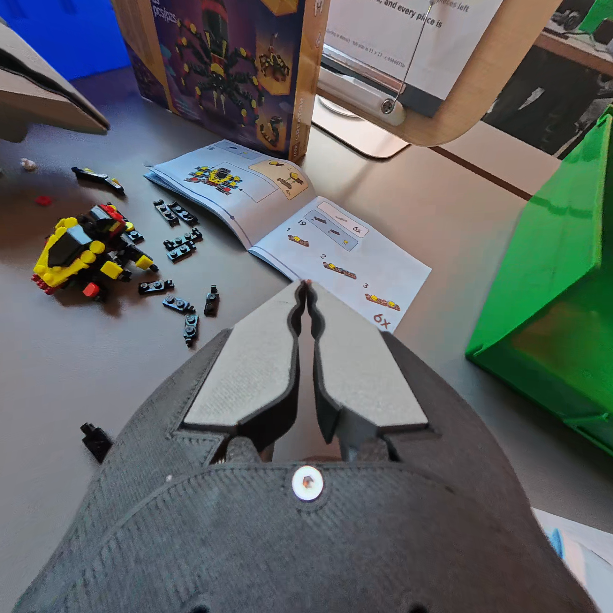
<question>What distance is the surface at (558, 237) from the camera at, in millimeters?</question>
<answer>around 168 millimeters</answer>
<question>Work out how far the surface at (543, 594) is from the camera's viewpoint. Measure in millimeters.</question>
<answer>around 38 millimeters</answer>
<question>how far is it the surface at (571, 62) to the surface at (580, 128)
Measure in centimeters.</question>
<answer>around 64.0 centimeters</answer>
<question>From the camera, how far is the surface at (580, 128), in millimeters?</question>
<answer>around 1535 millimeters</answer>
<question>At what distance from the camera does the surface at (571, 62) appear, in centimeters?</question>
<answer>around 111.6 centimeters</answer>
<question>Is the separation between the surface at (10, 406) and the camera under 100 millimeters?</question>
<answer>nope</answer>
